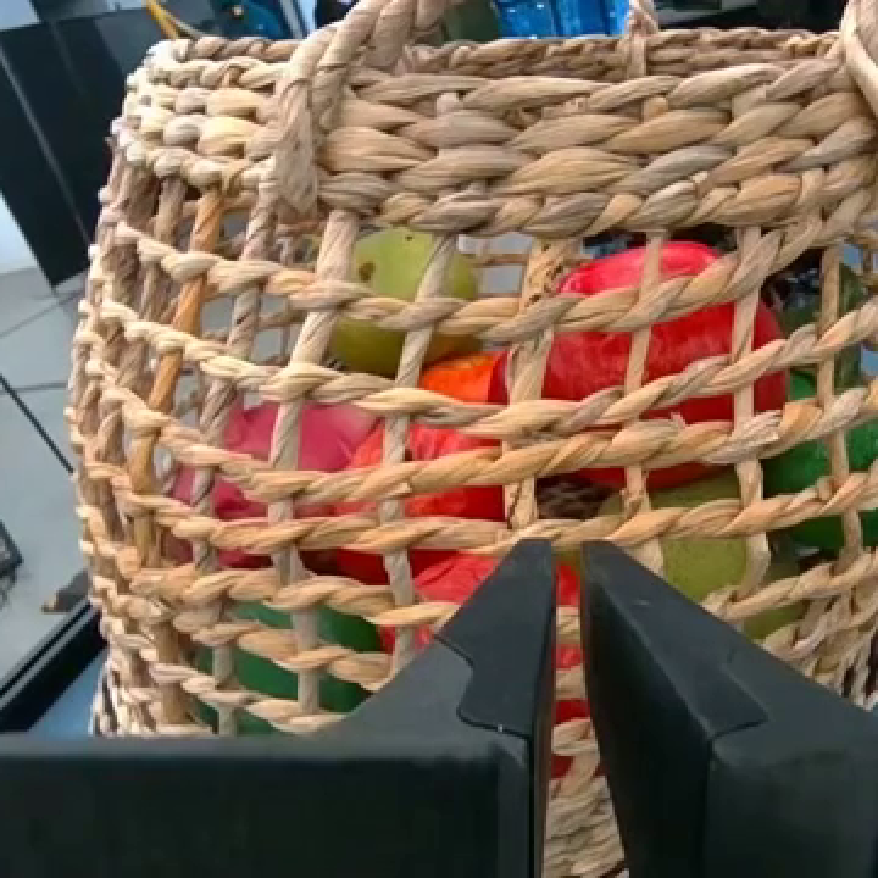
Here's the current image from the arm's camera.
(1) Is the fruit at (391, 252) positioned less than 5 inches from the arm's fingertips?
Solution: yes
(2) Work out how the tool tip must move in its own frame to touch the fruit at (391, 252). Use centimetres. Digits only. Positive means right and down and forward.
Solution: [-3.4, -3.6, 8.0]
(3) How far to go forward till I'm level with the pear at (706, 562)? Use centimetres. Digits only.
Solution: 5.6
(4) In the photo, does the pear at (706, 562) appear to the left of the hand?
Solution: no
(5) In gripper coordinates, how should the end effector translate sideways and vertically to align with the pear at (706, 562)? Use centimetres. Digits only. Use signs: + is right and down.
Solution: [3.5, 2.7]
